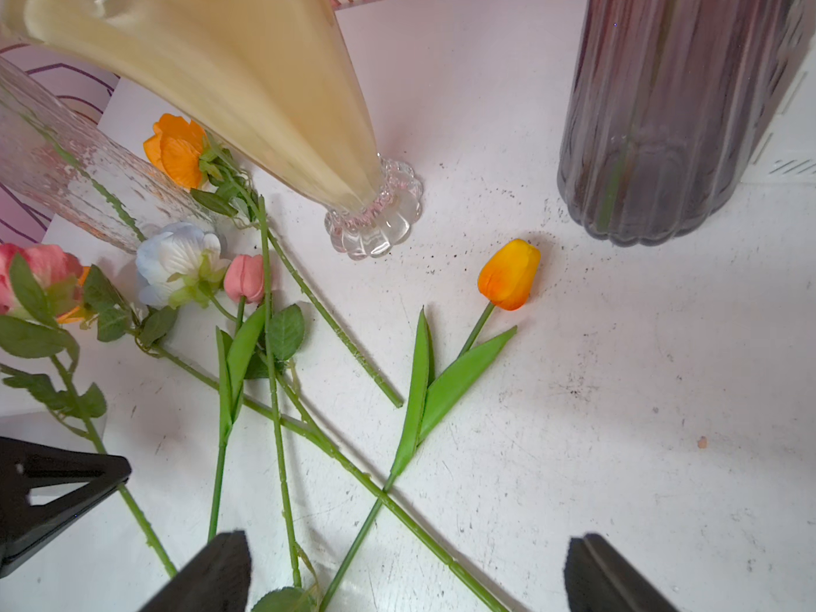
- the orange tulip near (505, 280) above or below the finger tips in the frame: above
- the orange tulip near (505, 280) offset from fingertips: 5.8 centimeters right, 0.1 centimeters up, 18.6 centimeters forward
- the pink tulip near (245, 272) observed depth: 35.2 centimeters
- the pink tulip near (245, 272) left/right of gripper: left
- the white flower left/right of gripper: left
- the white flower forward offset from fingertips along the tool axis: 27.7 centimeters
